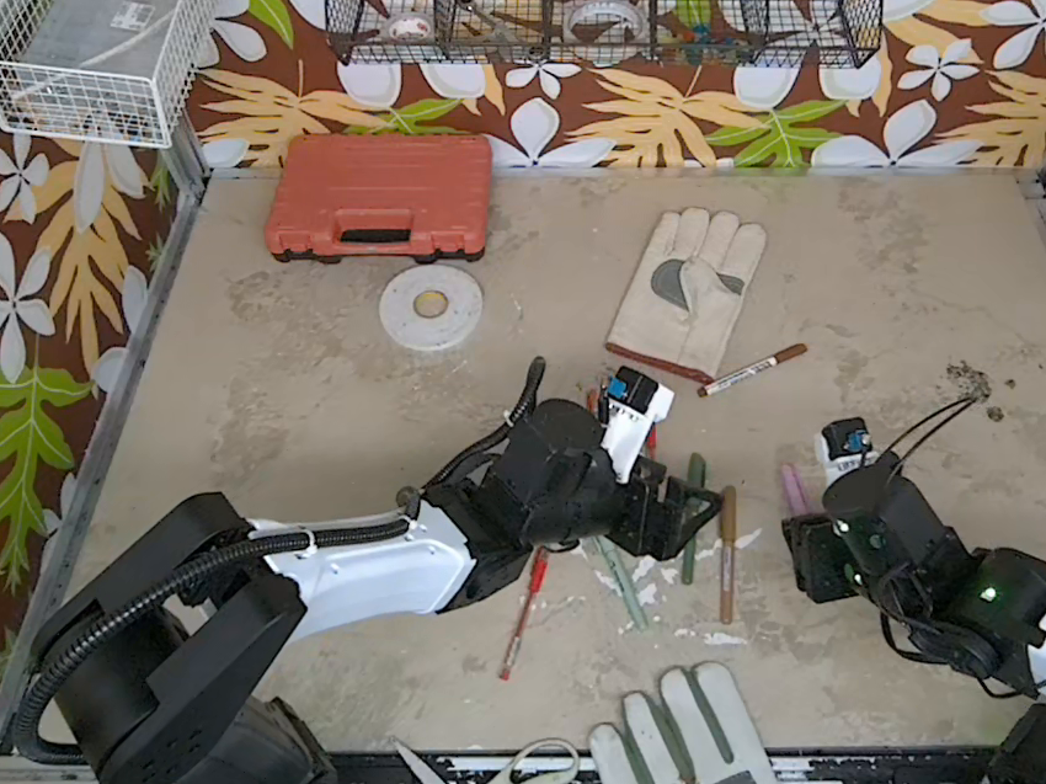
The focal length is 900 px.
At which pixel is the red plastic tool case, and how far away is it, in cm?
(340, 196), 116.0 cm
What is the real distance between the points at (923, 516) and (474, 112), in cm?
77.0
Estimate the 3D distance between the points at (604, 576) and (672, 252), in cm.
41.2
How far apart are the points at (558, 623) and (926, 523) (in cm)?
38.0
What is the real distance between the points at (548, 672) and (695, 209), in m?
0.590
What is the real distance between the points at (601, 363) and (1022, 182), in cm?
66.2
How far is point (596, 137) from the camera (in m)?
1.229
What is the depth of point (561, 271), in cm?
112.2
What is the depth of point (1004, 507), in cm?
93.4
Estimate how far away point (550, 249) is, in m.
1.154
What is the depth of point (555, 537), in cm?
72.4
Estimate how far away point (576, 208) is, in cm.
119.1
